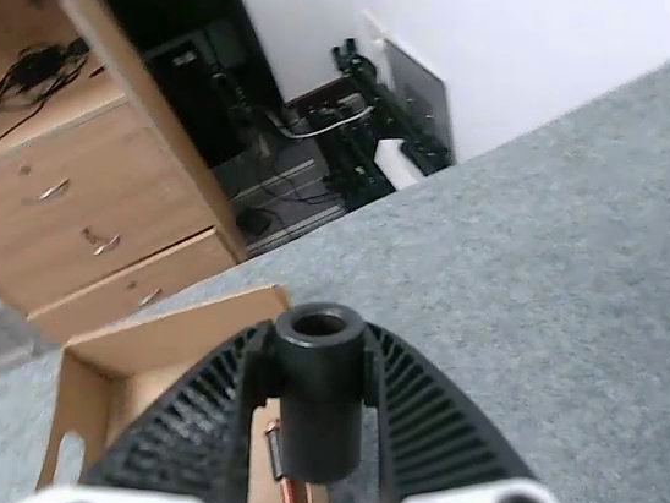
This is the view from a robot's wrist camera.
**Question:** As seen in the photo, which lies farther from the camera: pixel (x=539, y=132) or pixel (x=83, y=169)?
(A) pixel (x=539, y=132) (B) pixel (x=83, y=169)
**Answer:** (B) pixel (x=83, y=169)

**Question:** Find out if pixel (x=560, y=223) is farther than 1.1 m from the camera
(A) Yes (B) No
**Answer:** (B) No

**Question:** Which of these is closer to the viewer: pixel (x=537, y=23) or pixel (x=455, y=317)?
(A) pixel (x=537, y=23) (B) pixel (x=455, y=317)
**Answer:** (B) pixel (x=455, y=317)

**Question:** Could you check which is nearer to the camera, pixel (x=581, y=403) or pixel (x=286, y=16)?
(A) pixel (x=286, y=16) (B) pixel (x=581, y=403)
**Answer:** (B) pixel (x=581, y=403)

**Question:** I'd like to know the distance between pixel (x=286, y=16) and pixel (x=537, y=23).
(A) 1.77 m (B) 0.89 m
**Answer:** (B) 0.89 m

